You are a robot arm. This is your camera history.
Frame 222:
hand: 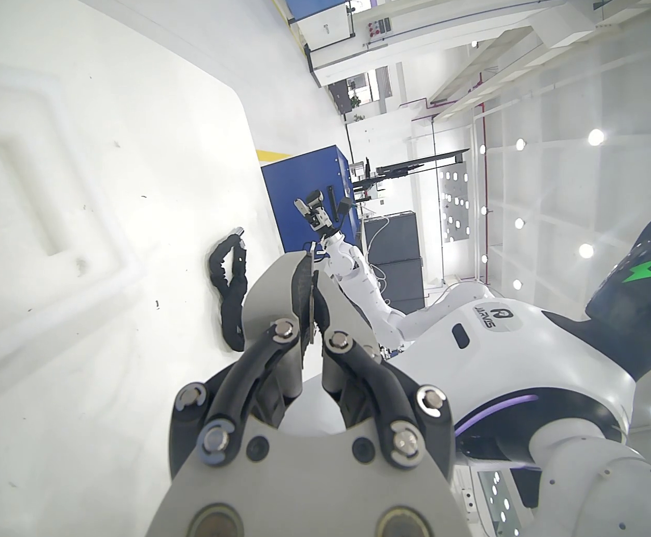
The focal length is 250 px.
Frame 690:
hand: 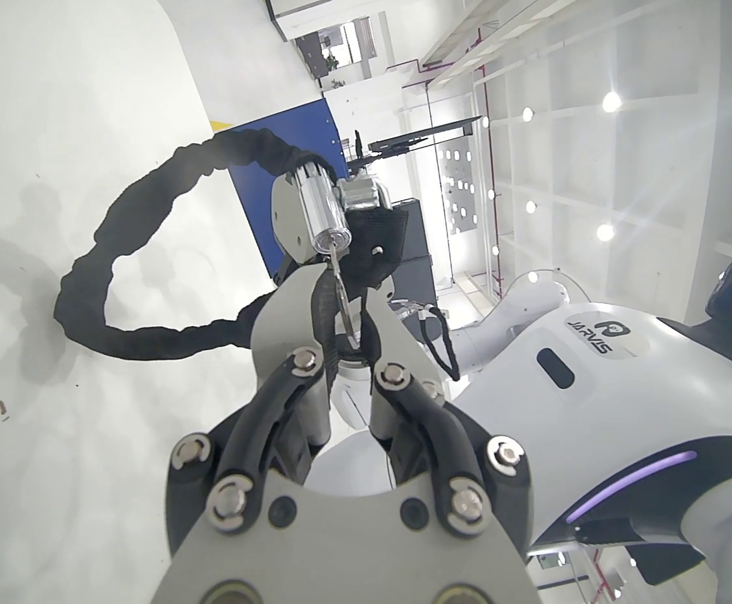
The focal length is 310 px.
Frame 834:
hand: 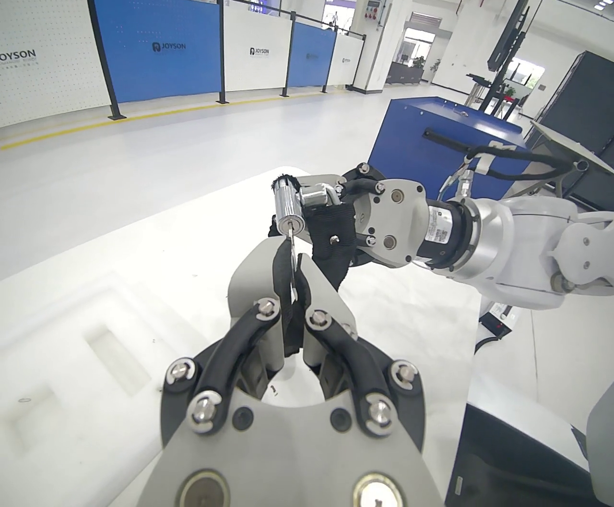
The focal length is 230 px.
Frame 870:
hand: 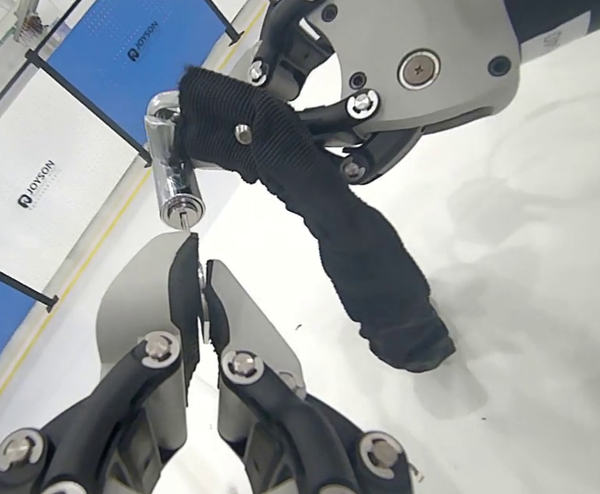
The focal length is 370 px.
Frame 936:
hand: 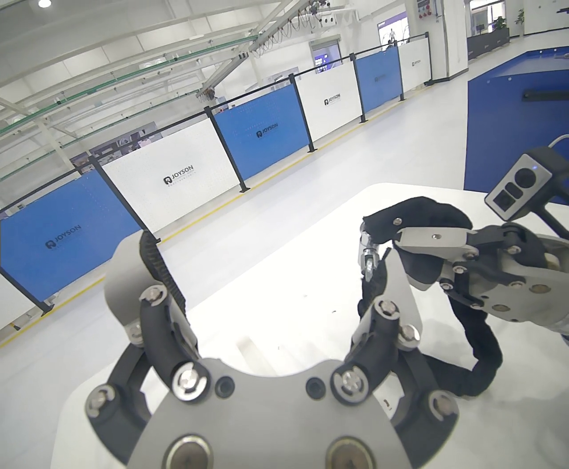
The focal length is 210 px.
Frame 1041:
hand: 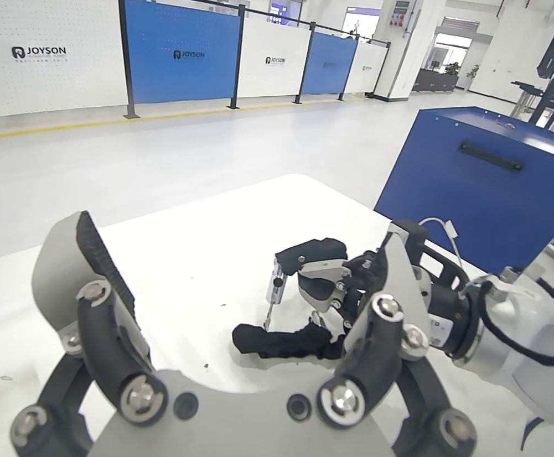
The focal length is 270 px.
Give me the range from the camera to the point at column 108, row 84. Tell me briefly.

234.5 centimeters.

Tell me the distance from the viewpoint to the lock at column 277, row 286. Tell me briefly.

The camera is 30.0 centimeters from the lock at column 277, row 286.

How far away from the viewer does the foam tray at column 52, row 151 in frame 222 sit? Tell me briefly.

18.7 centimeters, roughly.

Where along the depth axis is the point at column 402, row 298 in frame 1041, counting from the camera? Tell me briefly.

It's 9.3 centimeters away.

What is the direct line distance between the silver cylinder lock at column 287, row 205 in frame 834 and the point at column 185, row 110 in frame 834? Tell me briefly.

348.2 centimeters

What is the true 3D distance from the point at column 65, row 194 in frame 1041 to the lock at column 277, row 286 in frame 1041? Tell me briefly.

The distance is about 178.2 centimeters.

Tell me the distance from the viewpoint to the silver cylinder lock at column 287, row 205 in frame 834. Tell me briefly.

Looks like 14.3 centimeters.

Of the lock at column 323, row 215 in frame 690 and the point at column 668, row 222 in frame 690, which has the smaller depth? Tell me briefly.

The lock at column 323, row 215 in frame 690 is closest.

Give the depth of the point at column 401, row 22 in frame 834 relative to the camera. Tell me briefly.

415.3 centimeters.

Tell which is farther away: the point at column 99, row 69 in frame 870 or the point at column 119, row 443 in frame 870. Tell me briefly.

The point at column 99, row 69 in frame 870 is further away.

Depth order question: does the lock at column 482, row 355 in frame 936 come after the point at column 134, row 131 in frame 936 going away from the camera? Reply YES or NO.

NO

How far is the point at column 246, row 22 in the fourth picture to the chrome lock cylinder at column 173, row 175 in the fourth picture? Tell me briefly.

Roughly 403.6 centimeters.

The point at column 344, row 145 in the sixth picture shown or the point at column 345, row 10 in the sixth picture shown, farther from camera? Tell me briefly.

Probably the point at column 345, row 10 in the sixth picture shown.

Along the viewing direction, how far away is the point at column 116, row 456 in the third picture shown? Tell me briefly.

It's roughly 17.7 centimeters from the lens.

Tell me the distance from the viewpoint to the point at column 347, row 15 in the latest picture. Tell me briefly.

541.8 centimeters or so.

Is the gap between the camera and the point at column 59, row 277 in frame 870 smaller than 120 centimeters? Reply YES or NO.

NO

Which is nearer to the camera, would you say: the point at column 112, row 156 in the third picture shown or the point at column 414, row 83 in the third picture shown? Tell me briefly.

The point at column 112, row 156 in the third picture shown, I think.

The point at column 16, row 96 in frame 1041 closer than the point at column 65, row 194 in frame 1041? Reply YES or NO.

NO

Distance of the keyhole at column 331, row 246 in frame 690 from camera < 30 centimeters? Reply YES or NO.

YES

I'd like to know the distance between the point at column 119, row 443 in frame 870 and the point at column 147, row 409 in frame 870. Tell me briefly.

approx 1.1 centimeters

